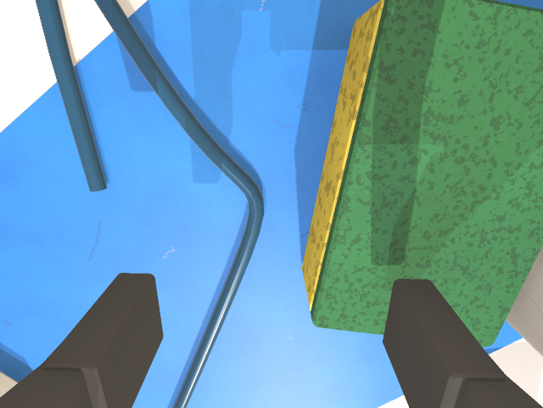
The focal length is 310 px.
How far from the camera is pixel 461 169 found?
0.09 metres

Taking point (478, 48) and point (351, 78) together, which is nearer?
point (478, 48)

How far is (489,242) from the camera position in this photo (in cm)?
9.8

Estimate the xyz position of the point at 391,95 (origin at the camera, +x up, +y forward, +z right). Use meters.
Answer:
(0.029, 0.082, 0.032)

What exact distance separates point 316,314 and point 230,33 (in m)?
0.10

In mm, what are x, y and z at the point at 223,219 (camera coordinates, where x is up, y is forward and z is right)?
(-7, 134, -21)

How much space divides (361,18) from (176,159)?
83mm

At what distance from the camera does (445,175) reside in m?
0.09

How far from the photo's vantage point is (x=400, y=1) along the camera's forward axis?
0.07 metres

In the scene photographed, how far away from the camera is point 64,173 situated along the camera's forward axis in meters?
0.13

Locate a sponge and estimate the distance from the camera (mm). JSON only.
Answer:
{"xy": [432, 164], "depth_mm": 89}

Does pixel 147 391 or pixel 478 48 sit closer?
pixel 478 48

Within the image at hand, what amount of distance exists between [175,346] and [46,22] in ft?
0.48

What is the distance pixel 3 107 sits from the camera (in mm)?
118

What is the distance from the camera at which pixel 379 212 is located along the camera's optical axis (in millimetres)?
94

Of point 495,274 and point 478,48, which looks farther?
point 495,274

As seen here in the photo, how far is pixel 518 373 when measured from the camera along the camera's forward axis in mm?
167

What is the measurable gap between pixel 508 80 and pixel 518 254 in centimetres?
5.4
